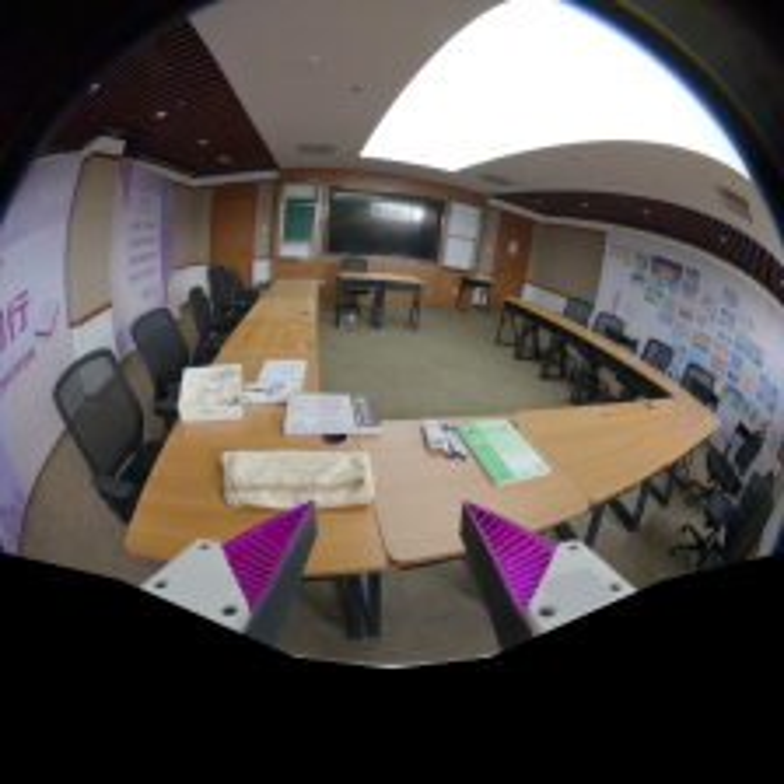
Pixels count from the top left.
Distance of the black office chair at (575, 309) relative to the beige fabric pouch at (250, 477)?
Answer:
about 197.1 inches
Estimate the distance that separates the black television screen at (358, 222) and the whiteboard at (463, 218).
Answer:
about 88.3 inches
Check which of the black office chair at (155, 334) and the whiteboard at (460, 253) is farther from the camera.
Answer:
the whiteboard
